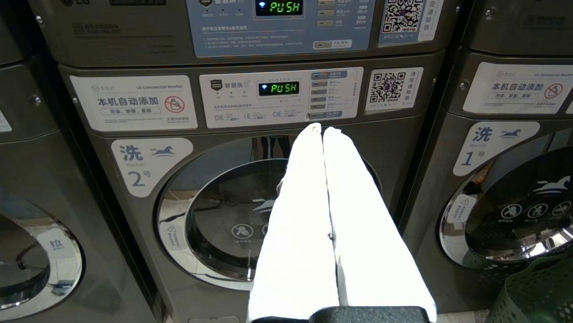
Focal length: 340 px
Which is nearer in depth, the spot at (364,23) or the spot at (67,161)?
spot at (364,23)
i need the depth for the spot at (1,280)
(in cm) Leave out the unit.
84.3
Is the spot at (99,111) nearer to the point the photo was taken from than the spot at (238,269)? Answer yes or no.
yes
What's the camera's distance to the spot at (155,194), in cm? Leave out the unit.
71.7
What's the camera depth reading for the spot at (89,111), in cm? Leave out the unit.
57.8
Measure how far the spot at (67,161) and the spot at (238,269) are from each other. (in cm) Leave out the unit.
48.9
